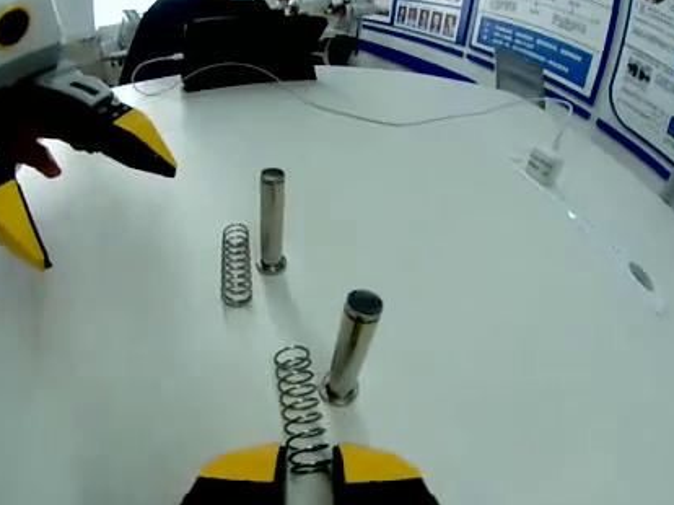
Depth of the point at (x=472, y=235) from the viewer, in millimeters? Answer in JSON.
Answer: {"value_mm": 241}
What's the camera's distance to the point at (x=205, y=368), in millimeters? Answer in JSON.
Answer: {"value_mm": 135}
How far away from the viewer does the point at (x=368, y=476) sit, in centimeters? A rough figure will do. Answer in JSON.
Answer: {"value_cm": 8}
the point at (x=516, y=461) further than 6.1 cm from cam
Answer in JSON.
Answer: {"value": true}
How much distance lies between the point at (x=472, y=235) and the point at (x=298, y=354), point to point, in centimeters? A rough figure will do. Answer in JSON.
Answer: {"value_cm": 16}
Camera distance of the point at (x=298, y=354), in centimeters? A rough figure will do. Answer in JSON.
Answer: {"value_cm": 15}
